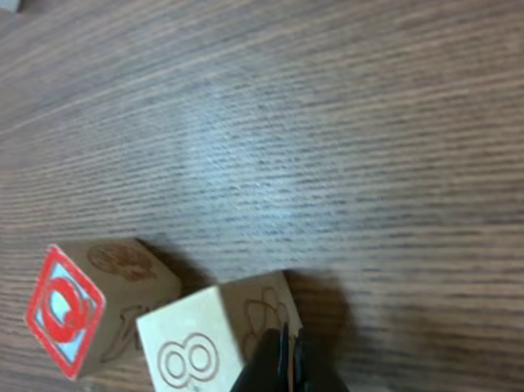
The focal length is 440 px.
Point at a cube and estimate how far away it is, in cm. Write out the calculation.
Location: (105, 282)
Edges: (55, 360), (135, 240)
Size in the image = √((135 - 55)² + (360 - 240)²) = 144 px
Physical size ≈ 4.2 cm
Distance = focal length · physical size / size in the image = 440 · 4.2 / 144 = 12.8 cm
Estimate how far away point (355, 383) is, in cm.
11.4
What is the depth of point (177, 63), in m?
0.150
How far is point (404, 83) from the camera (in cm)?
11.1
